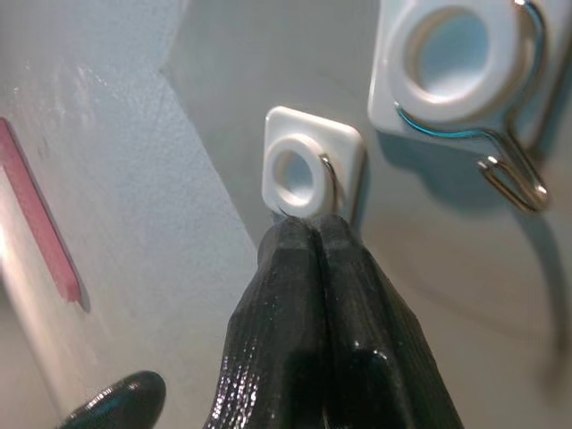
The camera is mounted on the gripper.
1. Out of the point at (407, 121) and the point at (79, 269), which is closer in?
The point at (407, 121) is in front.
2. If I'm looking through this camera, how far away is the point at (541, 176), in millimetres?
Around 82 millimetres.
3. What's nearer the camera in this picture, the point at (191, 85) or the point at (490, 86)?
The point at (490, 86) is the nearer one.
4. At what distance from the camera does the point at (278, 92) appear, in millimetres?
Its depth is about 135 millimetres.
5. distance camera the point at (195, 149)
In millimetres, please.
Close to 194 millimetres.
